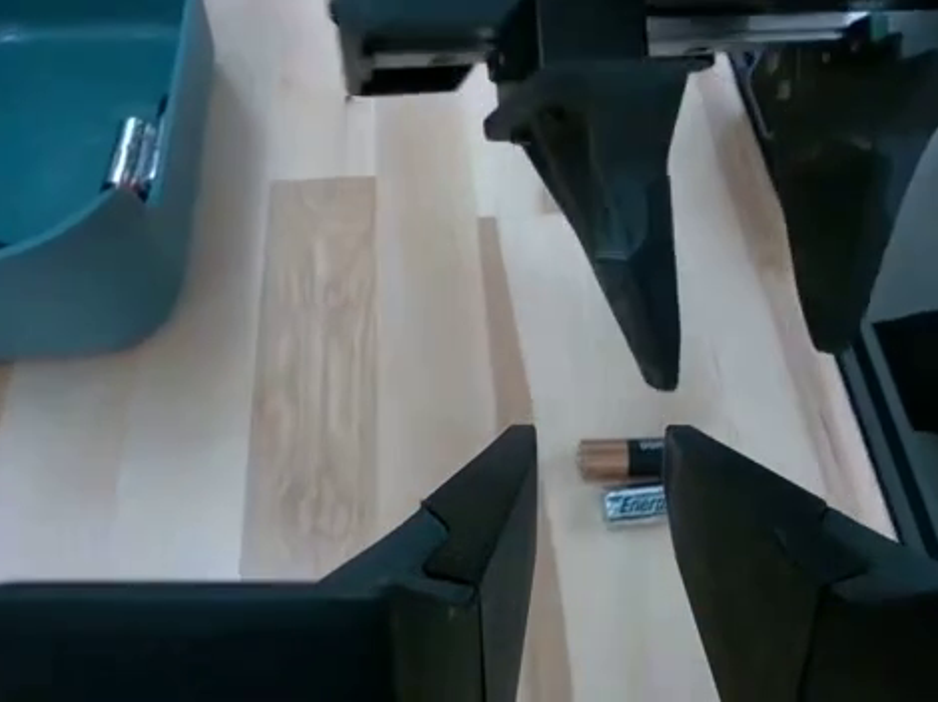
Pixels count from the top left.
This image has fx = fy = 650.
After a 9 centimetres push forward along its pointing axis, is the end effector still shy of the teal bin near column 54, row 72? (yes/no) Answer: Yes.
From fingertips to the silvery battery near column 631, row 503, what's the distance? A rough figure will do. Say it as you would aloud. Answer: Twelve centimetres.
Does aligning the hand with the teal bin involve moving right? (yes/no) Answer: No.
